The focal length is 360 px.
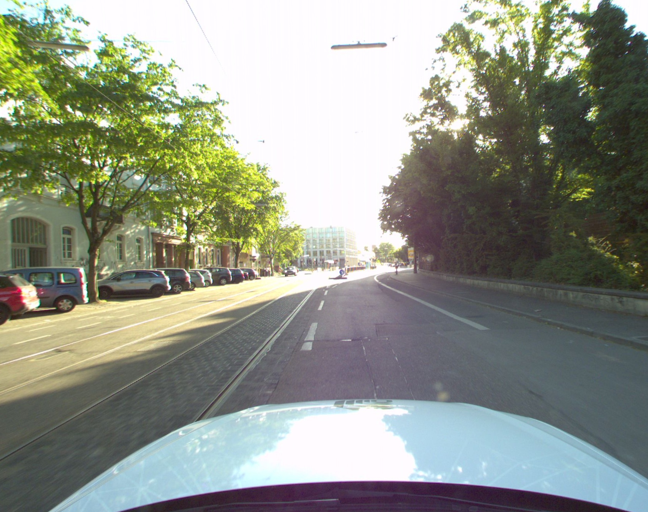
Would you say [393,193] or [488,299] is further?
[393,193]

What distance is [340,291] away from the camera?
20.6m

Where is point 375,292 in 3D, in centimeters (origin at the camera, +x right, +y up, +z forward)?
(297, -200, 1968)

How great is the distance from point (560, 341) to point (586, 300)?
15.8ft

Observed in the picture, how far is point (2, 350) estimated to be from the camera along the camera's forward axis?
869cm

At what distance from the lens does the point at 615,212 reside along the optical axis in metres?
9.61

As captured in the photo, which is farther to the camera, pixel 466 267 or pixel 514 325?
pixel 466 267

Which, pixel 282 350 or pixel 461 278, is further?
pixel 461 278

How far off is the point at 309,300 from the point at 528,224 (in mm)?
9762

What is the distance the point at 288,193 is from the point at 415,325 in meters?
39.2

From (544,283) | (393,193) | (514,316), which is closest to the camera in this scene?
(514,316)

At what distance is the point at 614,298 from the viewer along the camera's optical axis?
28.9 ft

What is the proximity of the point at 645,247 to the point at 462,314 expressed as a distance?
4.93 m

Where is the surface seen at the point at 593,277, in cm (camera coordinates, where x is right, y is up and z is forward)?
(864, -67, 1060)

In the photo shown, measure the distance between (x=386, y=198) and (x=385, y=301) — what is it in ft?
63.8

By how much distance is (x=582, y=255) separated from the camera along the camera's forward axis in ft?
36.3

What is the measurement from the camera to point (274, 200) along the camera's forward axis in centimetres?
4234

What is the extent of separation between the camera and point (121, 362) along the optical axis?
21.5 feet

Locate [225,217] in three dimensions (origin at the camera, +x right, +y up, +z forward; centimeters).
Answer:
(-990, 394, 3831)

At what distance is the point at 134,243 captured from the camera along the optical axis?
102ft

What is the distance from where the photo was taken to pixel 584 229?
39.9ft

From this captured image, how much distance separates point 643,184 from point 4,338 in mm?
17324

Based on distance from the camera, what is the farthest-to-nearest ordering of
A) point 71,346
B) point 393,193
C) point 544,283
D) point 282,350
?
point 393,193
point 544,283
point 71,346
point 282,350
